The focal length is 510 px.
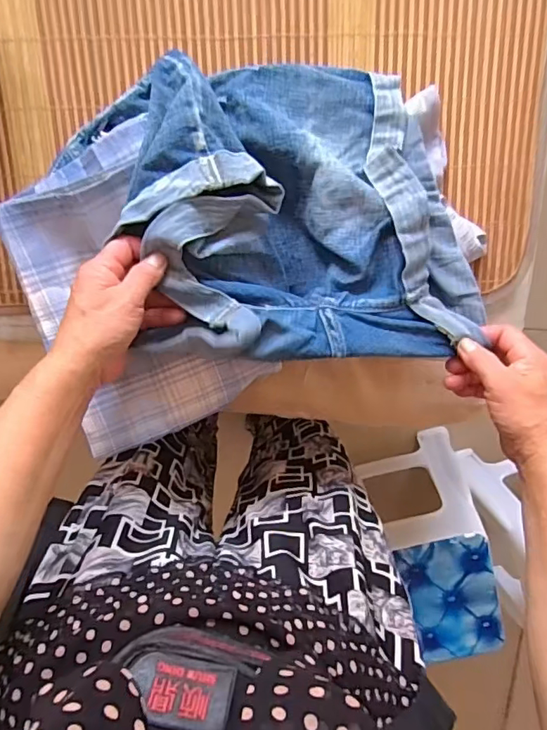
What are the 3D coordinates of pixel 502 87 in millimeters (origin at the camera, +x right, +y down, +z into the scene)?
(211, -255, 472)

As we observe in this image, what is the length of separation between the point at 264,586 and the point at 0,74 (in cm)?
49.2

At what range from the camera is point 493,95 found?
475 mm

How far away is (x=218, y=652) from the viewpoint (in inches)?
10.94

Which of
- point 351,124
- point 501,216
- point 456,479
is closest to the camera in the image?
point 351,124

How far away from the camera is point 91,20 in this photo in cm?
46.0

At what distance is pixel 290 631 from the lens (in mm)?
301

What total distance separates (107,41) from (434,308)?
0.378 m

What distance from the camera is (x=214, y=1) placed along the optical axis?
1.490 feet

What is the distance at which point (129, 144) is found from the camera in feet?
1.271

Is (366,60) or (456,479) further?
(456,479)

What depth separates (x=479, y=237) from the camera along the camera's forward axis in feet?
1.583

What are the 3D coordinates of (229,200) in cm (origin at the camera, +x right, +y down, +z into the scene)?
(-3.3, -12.3, 38.5)

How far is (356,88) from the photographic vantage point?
435 millimetres

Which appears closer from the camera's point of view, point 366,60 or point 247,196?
point 247,196

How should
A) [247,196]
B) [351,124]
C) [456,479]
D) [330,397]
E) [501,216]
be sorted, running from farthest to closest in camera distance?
[456,479], [330,397], [501,216], [351,124], [247,196]

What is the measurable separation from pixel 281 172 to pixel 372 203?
84 mm

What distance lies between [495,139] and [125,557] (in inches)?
19.31

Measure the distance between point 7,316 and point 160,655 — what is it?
1.258 feet

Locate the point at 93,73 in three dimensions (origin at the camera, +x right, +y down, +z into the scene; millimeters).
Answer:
(-166, -268, 471)

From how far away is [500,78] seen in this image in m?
0.471

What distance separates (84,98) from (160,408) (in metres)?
0.296

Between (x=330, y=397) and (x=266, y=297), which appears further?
(x=330, y=397)
